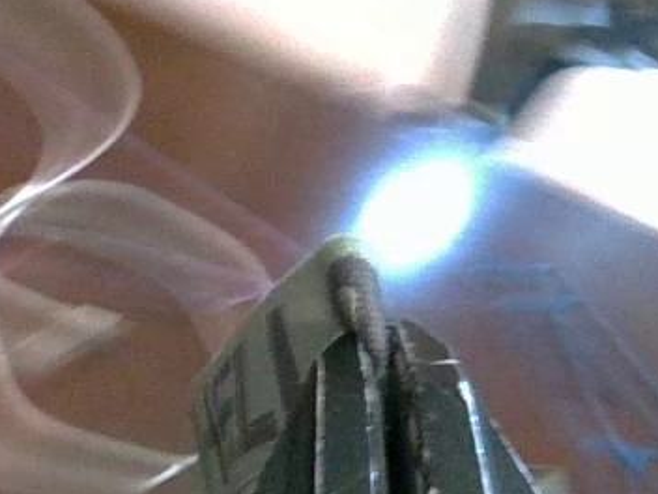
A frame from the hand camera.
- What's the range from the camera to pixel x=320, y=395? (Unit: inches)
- approximately 3.4 inches
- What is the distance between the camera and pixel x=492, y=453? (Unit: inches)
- approximately 3.1 inches
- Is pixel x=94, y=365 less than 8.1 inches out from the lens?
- no
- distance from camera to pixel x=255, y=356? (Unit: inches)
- approximately 5.4 inches
